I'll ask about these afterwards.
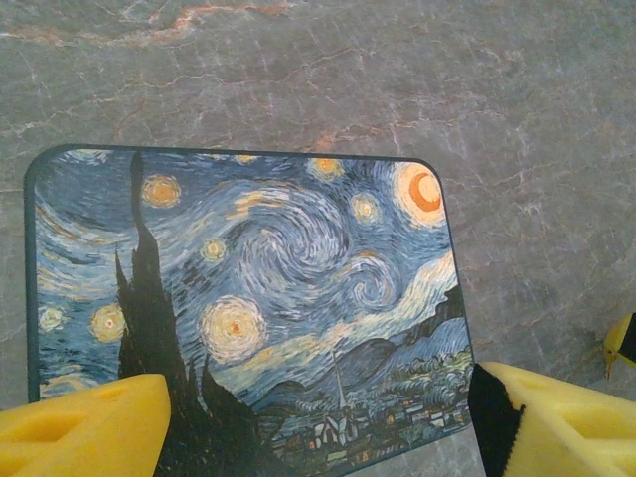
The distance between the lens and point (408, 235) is 0.182 metres.
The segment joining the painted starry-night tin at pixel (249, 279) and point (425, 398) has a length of 0.093 metres.
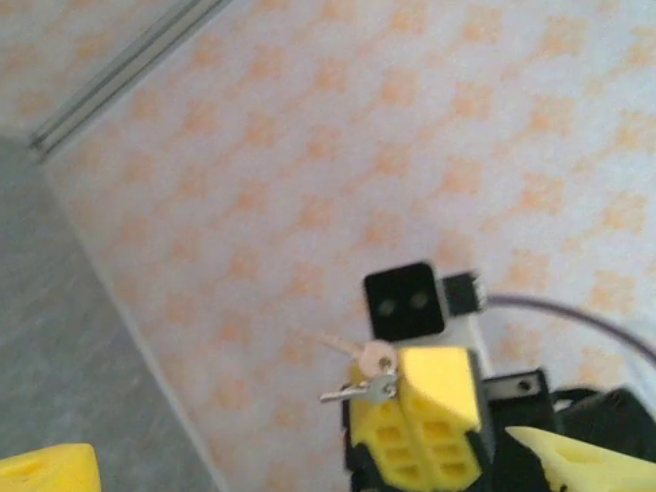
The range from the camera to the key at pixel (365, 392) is 0.195 metres.
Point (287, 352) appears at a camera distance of 0.743 metres.
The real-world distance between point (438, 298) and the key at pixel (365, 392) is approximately 0.104 metres.
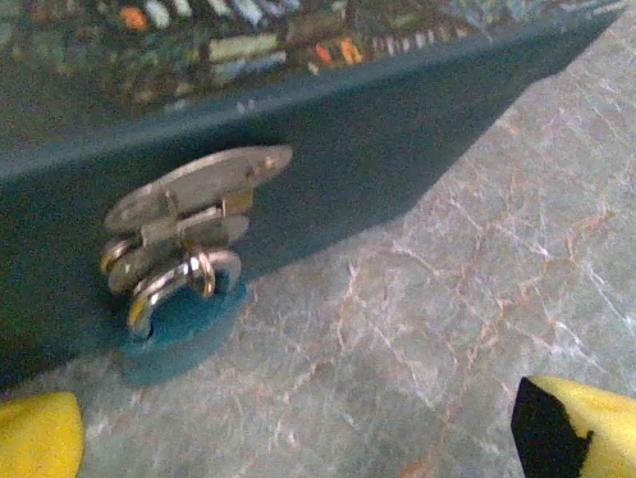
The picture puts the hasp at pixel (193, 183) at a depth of 0.058 metres.
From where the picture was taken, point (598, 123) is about 0.194 metres away.
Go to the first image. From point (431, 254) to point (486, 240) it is 0.150 metres.
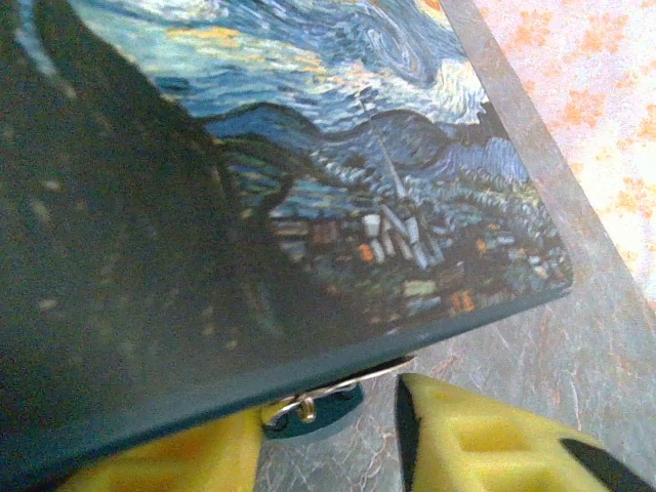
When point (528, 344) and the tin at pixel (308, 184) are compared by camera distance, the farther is point (528, 344).
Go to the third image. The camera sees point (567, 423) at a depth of 0.080 metres.
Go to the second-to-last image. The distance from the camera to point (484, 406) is 0.129 metres.
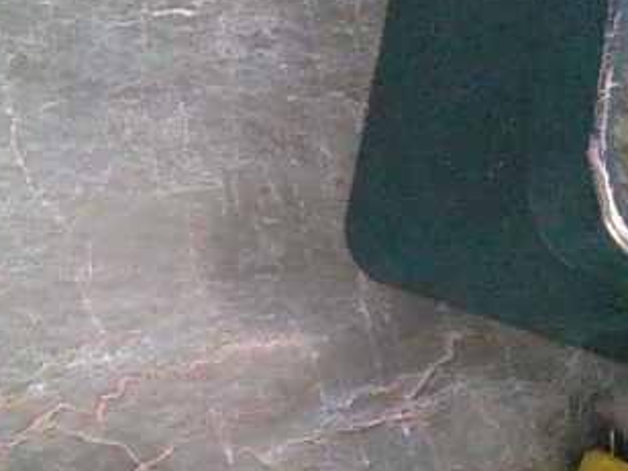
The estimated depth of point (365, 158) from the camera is 0.176 metres.
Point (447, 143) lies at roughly 0.148 metres from the camera.
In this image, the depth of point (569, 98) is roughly 0.117 metres.
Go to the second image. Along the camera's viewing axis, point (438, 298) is 0.285 metres out.
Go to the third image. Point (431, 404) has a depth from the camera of 0.124 metres.
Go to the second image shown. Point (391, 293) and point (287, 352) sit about 0.475 metres from each other.
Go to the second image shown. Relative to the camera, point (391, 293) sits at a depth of 0.294 metres.
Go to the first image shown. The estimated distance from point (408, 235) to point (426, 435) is 0.087 metres.
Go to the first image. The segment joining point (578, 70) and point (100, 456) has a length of 0.540 metres.
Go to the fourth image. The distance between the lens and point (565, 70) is 0.577 metres.
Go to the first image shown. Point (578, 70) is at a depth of 0.429 metres.
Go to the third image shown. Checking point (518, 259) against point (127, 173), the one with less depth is point (127, 173).
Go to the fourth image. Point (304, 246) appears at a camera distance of 0.061 metres.
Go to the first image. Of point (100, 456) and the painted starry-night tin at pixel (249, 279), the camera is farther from the painted starry-night tin at pixel (249, 279).
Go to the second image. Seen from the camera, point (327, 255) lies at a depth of 0.731 metres.
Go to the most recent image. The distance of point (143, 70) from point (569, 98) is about 0.081 metres.
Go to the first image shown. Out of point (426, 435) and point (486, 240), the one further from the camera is point (486, 240).
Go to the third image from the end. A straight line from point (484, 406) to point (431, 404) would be 0.015 metres long.
